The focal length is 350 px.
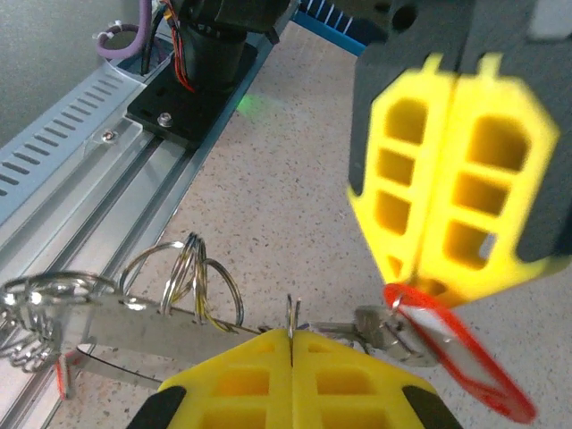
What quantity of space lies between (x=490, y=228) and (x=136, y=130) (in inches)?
11.99

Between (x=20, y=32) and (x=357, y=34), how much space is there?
48.9 centimetres

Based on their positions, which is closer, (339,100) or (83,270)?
(83,270)

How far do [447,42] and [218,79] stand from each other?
1.003ft

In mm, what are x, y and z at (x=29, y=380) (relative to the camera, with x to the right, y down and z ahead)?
(-139, 88, 187)

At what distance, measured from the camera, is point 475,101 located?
0.221ft

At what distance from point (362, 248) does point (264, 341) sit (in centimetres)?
26.1

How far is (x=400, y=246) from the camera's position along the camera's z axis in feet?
0.296

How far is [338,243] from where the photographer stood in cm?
32.4

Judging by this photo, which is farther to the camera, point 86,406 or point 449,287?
point 86,406

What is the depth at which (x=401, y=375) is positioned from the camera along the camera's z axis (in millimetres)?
66

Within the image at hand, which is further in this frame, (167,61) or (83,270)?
(167,61)

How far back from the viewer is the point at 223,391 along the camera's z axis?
6.9 centimetres

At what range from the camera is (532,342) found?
34.7 cm

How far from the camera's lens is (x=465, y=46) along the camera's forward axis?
6.8 centimetres

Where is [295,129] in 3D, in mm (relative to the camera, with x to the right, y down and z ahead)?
(9, -100, 393)

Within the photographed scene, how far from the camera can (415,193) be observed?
0.083 m

